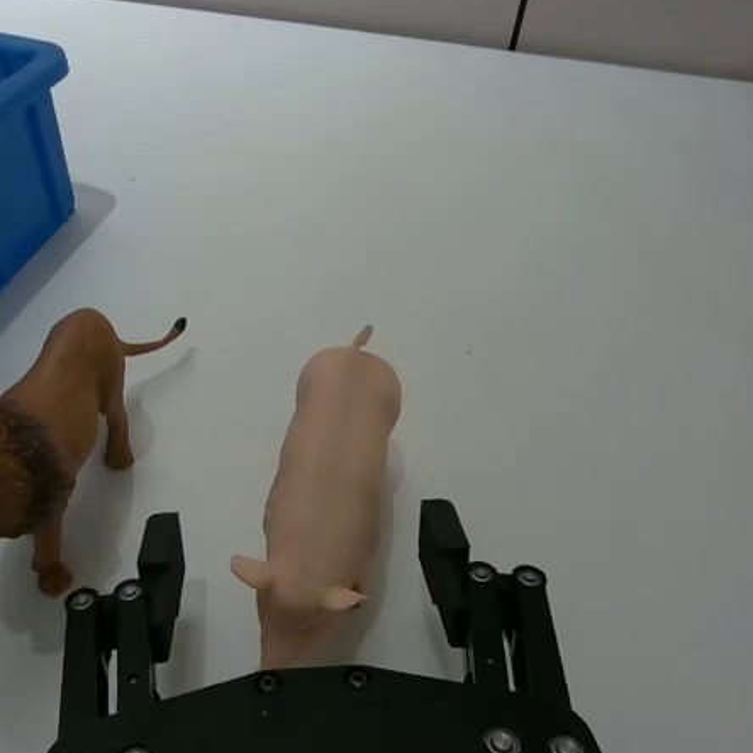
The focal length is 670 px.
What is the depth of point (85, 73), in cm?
41.2
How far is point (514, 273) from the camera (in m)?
0.282
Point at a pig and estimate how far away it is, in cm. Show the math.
Pixel: (331, 443)
Opposite edges: (273, 481), (380, 520)
Size in pixels = √((380 − 273)² + (520 − 481)²) = 114 px
Real size ≈ 2.8 cm
Depth = focal length × real size ÷ size in pixels = 670 × 2.8 ÷ 114 = 16.5 cm
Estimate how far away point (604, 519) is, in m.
0.203
